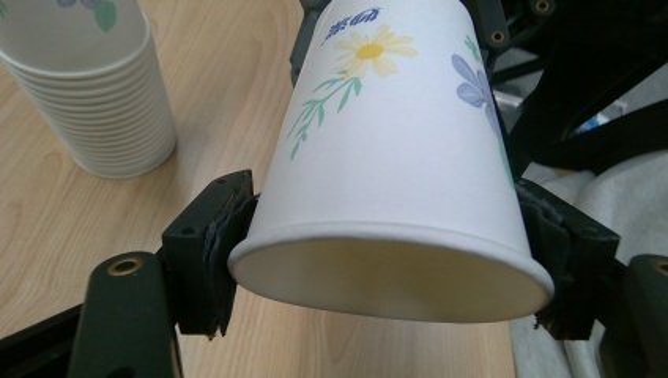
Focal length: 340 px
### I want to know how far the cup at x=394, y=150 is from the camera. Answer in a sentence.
It's 62 mm away.

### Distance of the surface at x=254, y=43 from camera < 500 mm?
yes

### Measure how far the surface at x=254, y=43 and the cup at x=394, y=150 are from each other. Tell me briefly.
331 mm or so.

